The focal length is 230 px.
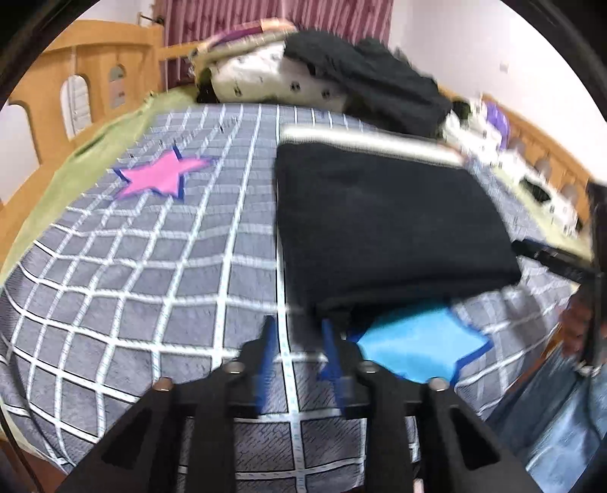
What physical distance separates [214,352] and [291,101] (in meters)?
0.667

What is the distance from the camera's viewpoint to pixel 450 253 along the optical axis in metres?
0.169

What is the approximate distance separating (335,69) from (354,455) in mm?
686

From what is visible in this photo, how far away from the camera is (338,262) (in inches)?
6.04

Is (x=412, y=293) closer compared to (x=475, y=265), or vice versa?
(x=412, y=293)

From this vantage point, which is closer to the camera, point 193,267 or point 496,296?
point 193,267

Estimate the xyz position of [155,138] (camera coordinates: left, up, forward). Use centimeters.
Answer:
(29.2, 25.2, 35.7)

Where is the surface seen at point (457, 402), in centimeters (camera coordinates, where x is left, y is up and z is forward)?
(-5.1, -4.5, 5.2)

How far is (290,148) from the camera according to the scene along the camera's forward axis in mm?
264

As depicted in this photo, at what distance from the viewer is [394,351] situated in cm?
14.8

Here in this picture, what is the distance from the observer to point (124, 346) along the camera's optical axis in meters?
0.118

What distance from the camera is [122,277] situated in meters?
0.156

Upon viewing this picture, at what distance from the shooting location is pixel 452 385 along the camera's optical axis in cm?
13.2

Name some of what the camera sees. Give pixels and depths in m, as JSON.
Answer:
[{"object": "black pants", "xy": [379, 228], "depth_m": 0.180}, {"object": "checked bedspread", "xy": [152, 284], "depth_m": 0.157}]

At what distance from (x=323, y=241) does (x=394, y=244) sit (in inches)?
2.19

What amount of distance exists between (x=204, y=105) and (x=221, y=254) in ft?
2.226

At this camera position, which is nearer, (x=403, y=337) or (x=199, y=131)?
(x=403, y=337)

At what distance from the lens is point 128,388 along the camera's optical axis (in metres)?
0.100
